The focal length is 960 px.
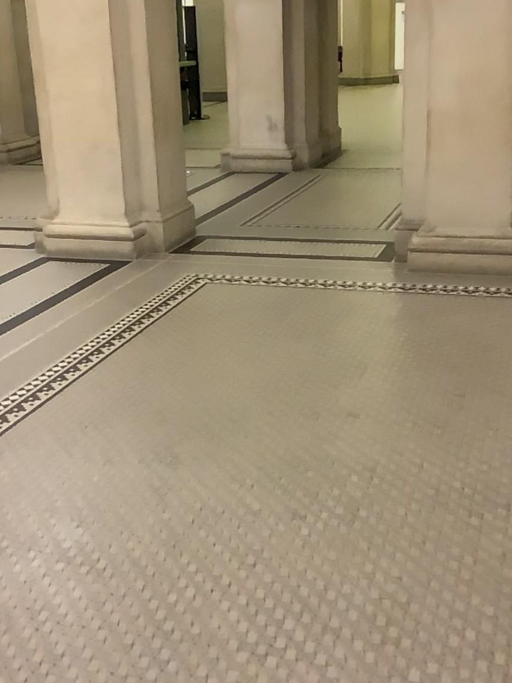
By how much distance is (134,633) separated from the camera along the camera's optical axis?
8.37ft

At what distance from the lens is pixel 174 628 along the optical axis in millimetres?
2566

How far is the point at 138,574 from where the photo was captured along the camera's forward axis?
2821 mm

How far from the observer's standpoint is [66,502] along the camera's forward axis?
326 centimetres

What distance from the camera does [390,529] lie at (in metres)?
3.01

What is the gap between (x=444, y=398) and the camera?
13.1 feet

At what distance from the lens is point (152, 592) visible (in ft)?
8.96

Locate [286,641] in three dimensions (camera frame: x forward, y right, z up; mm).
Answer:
(2494, 82, -782)

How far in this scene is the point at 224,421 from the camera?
3865mm

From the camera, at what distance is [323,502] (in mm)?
3194
